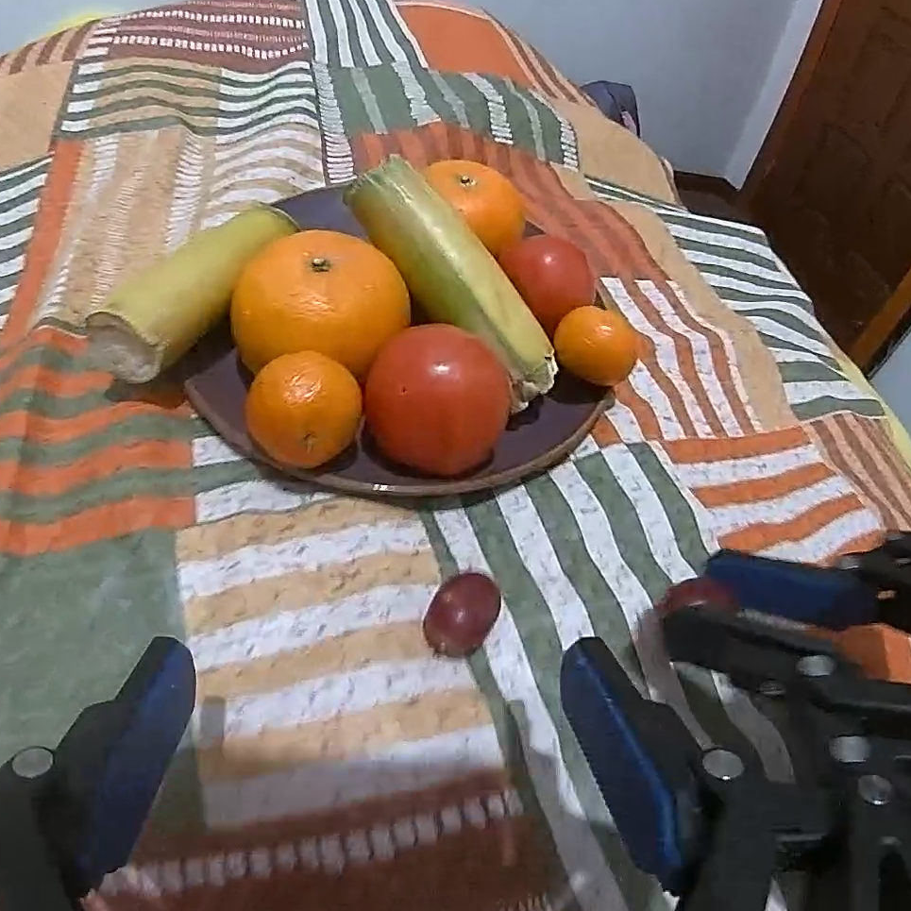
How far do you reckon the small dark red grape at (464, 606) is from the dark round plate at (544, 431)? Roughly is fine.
3 inches
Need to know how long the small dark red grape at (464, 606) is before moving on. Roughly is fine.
1 inch
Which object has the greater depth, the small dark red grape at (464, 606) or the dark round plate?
the dark round plate
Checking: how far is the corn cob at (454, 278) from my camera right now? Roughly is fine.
8 inches
